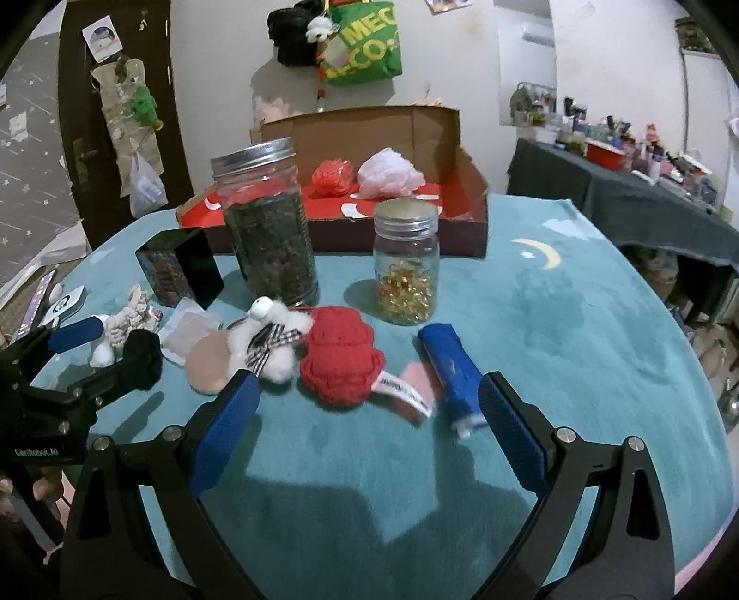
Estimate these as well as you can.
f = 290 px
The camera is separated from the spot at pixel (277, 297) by 19.6 centimetres.
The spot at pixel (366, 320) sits 20.2 centimetres from the camera.
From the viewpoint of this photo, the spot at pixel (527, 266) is 24.4 centimetres away.
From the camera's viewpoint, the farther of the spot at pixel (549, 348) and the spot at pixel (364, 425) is the spot at pixel (549, 348).
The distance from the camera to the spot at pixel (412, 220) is 15.5 centimetres.
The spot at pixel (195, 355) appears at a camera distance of 17.0 centimetres.
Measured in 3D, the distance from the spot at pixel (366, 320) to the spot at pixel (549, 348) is 13.2 centimetres.
